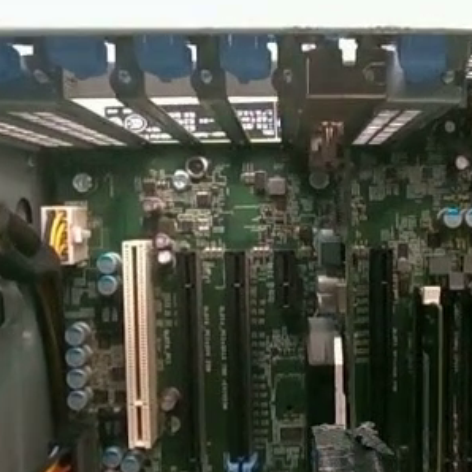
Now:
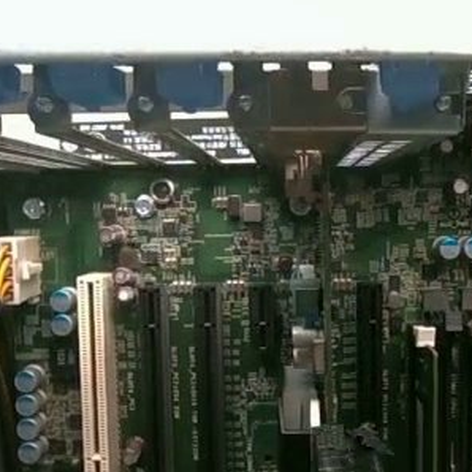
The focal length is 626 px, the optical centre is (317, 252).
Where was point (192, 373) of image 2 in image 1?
[222, 330]
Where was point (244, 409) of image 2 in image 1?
[269, 363]
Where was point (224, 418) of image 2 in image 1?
[250, 371]
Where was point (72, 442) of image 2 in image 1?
[113, 392]
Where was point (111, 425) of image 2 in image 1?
[151, 374]
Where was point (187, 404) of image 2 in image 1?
[218, 358]
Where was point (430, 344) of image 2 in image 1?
[435, 301]
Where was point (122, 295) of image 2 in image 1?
[162, 258]
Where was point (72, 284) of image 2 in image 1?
[116, 249]
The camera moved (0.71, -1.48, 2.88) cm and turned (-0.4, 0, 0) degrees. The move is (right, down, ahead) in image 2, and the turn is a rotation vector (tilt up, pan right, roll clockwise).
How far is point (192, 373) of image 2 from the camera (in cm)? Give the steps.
Same point in image 1: (222, 330)
Lens distortion: small
Without the rotation = (222, 330) rotated by (0.4, 0, 0) degrees = (222, 326)
Shift in y = 326 - 373 = -47 px
Pixels from centre = 326 - 252 = 74 px
Depth = (focal length * move down - pixels from centre * move ahead) / shift = (626 * (-1.48) - 74 * 2.88) / (-47) = (-926.48 - 213.12) / (-47) = -1139.6 / (-47) = 24.2 cm
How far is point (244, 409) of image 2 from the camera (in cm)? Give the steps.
Same point in image 1: (269, 363)
Lens distortion: small
Without the rotation = (269, 363) rotated by (0.4, 0, 0) degrees = (269, 358)
Shift in y = 358 - 409 = -51 px
Pixels from centre = 358 - 252 = 106 px
Depth = (focal length * move down - pixels from centre * move ahead) / shift = (626 * (-1.48) - 106 * 2.88) / (-51) = (-926.48 - 305.28) / (-51) = -1231.76 / (-51) = 24.2 cm
